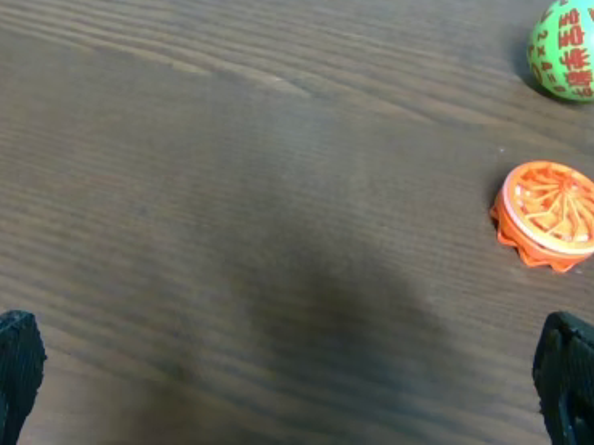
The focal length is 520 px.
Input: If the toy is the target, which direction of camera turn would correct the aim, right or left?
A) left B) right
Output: B
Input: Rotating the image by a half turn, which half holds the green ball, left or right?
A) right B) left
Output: B
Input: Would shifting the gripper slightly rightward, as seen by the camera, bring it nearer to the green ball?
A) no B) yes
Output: B
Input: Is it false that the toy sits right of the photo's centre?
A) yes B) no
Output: B
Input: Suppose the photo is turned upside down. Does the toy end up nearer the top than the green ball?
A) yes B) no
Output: A
